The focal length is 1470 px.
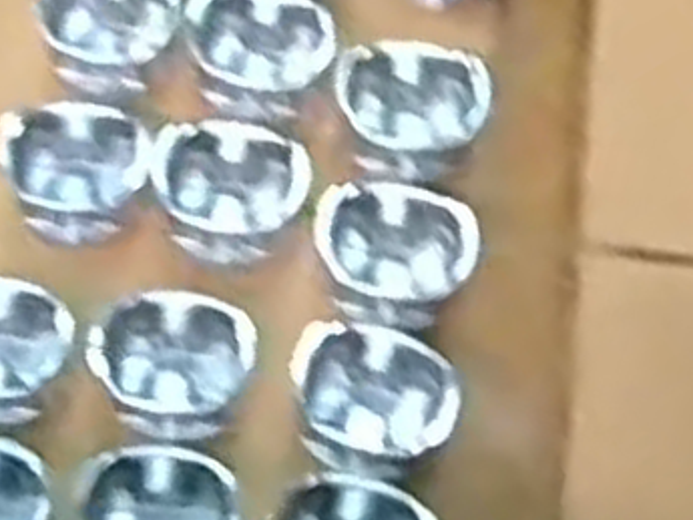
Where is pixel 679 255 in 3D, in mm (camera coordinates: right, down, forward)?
(161, -2, 742)

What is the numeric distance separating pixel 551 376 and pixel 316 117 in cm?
18.3

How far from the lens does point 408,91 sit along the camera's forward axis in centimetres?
80.0

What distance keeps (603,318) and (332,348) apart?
0.430ft

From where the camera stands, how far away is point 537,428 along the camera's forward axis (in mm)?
754

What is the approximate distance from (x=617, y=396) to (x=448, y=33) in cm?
24.0

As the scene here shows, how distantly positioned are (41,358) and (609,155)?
306mm

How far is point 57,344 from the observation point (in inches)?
29.15

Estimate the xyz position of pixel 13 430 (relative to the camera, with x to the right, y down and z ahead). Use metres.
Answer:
(-0.166, 0.085, 0.720)

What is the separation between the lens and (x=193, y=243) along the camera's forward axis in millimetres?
759

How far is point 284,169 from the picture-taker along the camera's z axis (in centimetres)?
77.3

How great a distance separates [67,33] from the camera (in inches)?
31.65

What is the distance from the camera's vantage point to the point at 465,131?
2.580 ft

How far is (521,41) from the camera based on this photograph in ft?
2.754

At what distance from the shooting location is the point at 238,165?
2.526ft

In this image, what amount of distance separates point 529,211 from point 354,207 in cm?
10.3

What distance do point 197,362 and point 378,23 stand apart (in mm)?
242

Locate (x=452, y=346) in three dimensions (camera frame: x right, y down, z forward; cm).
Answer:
(5.4, 4.4, 76.5)
